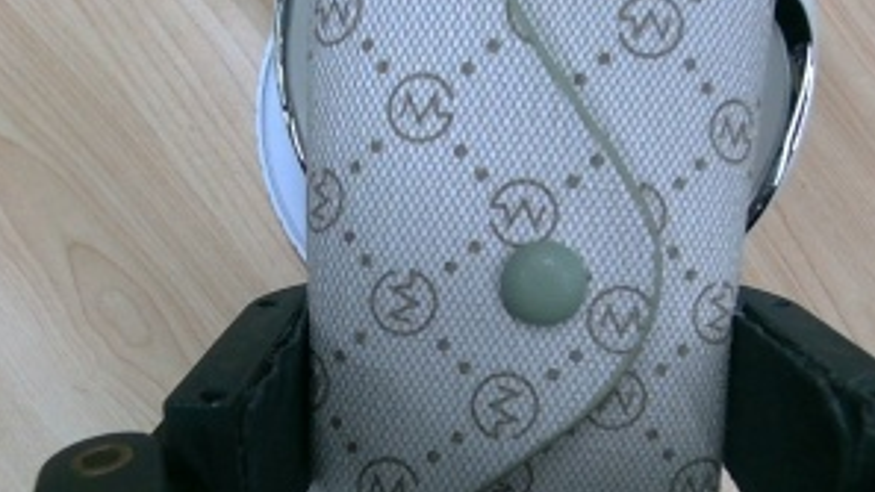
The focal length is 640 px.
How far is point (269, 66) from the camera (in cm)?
22.2
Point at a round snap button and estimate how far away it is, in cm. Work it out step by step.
Location: (543, 284)
Endpoints: (499, 284), (587, 284)
Span in the image = 587 − 499 = 88 px
True span ≈ 1.1 cm
Depth = focal length × true span ÷ span in the image = 640 × 1.1 ÷ 88 = 8.0 cm
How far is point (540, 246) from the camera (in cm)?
7.8
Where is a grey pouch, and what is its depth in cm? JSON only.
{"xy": [531, 228], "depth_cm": 7.8}
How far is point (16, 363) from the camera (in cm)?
22.2
